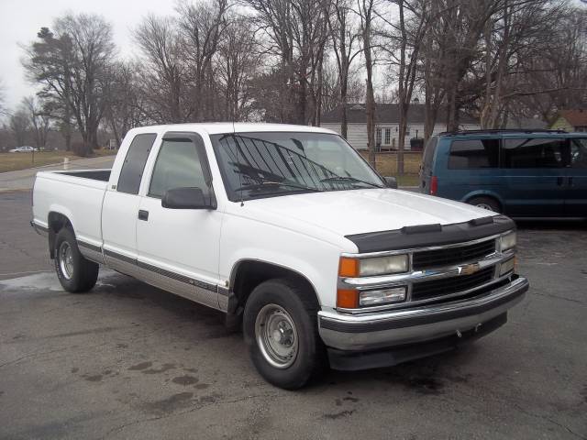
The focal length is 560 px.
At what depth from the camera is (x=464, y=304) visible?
3.72m

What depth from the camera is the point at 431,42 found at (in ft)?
72.0

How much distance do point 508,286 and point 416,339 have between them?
1.09 metres

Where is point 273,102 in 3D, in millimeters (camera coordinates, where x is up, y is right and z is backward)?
(5718, -957, -27266)

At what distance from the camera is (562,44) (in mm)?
25391

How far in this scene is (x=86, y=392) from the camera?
12.9 ft

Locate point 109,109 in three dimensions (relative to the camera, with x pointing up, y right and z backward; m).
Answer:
(12.99, -21.62, -66.06)

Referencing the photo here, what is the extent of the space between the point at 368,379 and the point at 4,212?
45.6 feet

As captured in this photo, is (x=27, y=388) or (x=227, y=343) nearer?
(x=27, y=388)

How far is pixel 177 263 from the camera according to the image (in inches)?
186

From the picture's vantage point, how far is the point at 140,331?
5305 millimetres

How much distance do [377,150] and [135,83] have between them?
2332cm

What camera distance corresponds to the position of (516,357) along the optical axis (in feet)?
15.0

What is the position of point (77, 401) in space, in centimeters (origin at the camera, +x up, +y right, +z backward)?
(-123, -146, -381)

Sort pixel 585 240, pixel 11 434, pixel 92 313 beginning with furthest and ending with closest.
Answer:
1. pixel 585 240
2. pixel 92 313
3. pixel 11 434

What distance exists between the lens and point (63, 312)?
5.93 meters

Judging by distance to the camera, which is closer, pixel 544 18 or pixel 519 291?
pixel 519 291

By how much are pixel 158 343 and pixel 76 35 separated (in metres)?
68.4

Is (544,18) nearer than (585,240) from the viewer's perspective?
No

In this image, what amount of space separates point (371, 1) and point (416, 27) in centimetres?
228

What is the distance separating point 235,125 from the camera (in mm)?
5062

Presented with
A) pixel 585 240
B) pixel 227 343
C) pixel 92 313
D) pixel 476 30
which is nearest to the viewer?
pixel 227 343

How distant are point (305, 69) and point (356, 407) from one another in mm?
26418
